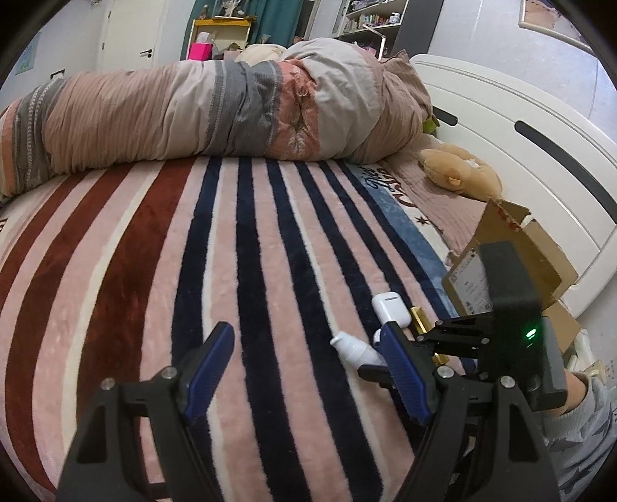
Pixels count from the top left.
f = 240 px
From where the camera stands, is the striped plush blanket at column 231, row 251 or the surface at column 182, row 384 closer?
surface at column 182, row 384

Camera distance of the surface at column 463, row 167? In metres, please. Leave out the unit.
0.468

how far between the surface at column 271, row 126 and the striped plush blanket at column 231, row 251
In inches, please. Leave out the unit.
13.1

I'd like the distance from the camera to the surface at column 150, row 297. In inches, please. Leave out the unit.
8.6

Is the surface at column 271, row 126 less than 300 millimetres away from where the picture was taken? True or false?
False.

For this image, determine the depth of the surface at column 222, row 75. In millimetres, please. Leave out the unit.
368

